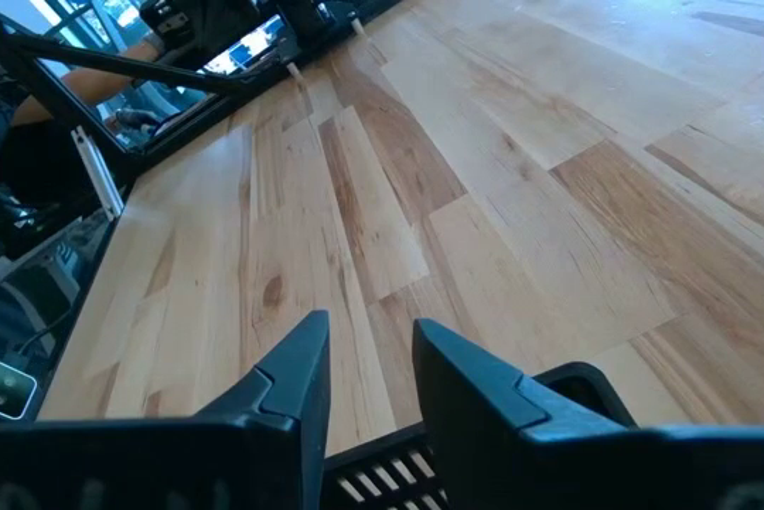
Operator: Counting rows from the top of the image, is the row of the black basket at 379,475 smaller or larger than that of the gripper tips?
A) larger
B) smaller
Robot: A
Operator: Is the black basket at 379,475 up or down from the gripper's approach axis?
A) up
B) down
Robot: B
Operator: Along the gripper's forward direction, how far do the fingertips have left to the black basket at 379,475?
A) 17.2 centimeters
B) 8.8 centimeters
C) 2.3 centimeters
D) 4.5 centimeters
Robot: C
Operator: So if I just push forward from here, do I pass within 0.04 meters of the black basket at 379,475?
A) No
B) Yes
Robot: A
